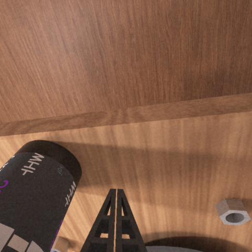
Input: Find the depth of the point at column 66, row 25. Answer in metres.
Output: 0.646
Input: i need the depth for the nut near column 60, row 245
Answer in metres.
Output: 0.205
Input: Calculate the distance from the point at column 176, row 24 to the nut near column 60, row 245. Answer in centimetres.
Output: 69.0
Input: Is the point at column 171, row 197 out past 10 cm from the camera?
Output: Yes.
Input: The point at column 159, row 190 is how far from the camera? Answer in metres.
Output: 0.147
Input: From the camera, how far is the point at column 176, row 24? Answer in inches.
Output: 24.2
